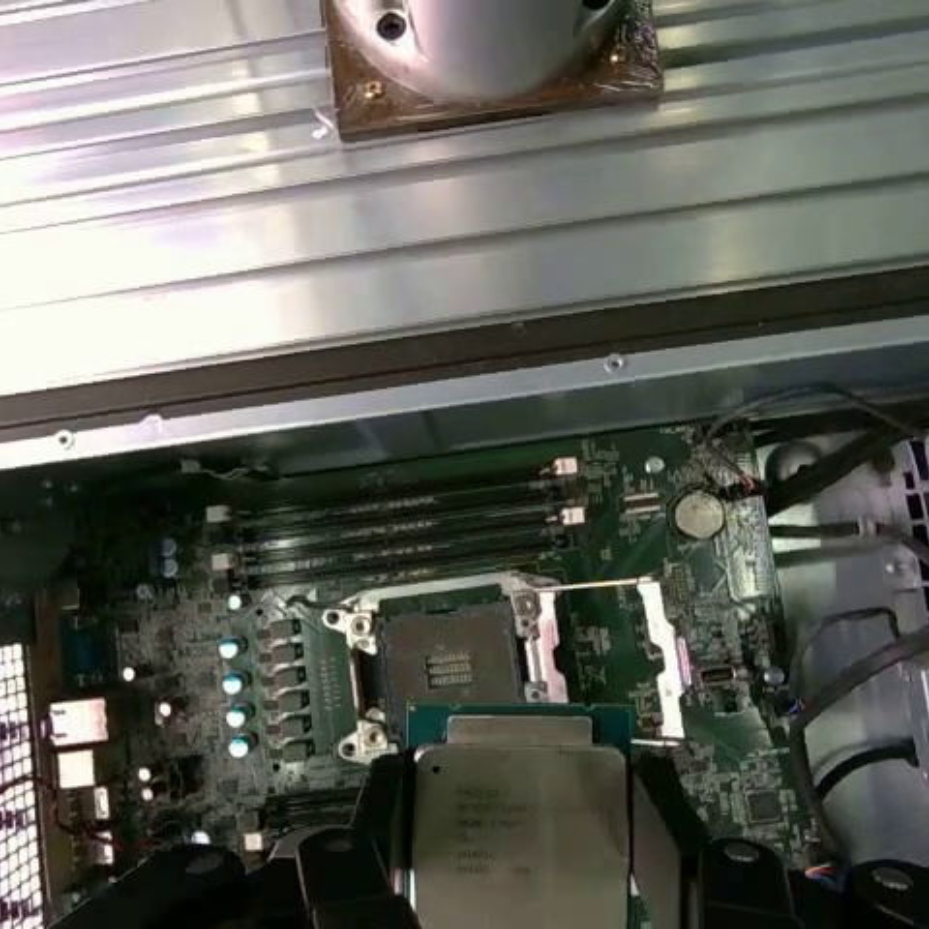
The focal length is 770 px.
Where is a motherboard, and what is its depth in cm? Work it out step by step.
Position in the image: (262, 620)
Edges: (65, 690), (783, 642)
Size in pixels = √((783 − 65)² + (690 − 642)²) = 720 px
True size ≈ 30.2 cm
Distance from the camera = focal length × true size / size in pixels = 770 × 30.2 / 720 = 32.3 cm
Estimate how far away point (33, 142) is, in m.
0.387
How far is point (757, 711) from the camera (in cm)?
31.9
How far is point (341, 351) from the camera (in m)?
0.188
